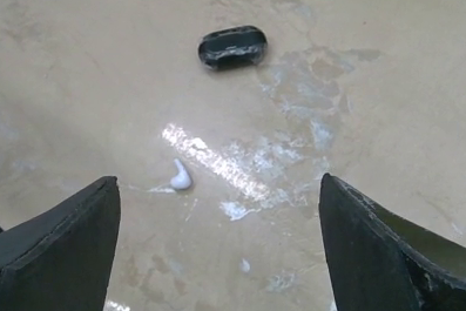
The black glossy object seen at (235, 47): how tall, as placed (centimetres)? 2.5
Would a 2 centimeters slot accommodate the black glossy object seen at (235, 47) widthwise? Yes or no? no
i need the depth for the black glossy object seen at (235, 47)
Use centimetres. 43.4
